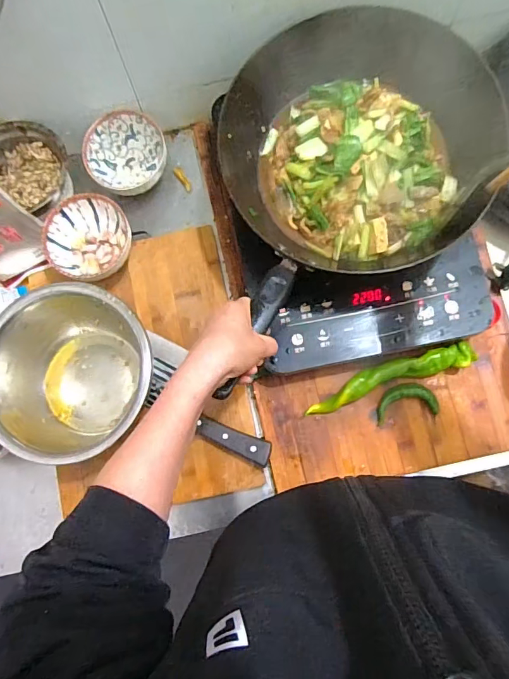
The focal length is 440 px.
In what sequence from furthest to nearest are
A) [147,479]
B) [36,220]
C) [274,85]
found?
[36,220]
[274,85]
[147,479]

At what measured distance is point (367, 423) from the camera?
592mm

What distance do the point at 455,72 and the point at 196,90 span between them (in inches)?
13.64

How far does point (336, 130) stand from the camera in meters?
0.572

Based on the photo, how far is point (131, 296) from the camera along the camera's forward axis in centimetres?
65.6

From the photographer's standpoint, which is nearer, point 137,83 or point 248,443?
point 248,443

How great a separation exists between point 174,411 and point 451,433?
1.318 ft

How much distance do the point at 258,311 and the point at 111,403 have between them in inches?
10.66

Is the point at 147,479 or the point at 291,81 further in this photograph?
the point at 291,81

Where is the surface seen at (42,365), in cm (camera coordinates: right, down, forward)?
(-28.3, 3.9, 58.5)

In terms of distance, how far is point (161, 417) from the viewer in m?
0.355

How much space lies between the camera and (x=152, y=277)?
655 mm

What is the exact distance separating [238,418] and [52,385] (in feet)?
0.863

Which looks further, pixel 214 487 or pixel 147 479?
pixel 214 487

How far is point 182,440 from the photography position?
0.364 meters

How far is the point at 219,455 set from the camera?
579 mm

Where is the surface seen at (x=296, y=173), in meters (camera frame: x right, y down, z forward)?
(0.051, -0.198, 0.572)

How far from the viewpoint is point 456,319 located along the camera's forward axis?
0.568m

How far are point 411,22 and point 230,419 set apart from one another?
0.505 m

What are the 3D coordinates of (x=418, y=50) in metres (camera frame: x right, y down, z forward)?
(0.188, -0.326, 0.552)

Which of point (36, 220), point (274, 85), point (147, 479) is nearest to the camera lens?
point (147, 479)

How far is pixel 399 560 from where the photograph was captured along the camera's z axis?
0.631 feet

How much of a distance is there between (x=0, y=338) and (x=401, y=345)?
0.506m
